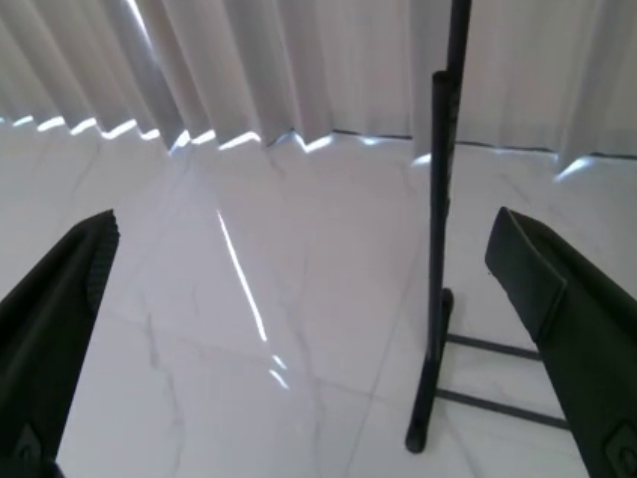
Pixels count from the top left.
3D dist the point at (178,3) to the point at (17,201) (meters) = 0.99
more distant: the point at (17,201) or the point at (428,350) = point at (17,201)
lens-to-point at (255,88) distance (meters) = 1.57
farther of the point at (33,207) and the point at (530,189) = point at (33,207)
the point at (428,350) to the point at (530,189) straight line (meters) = 0.65
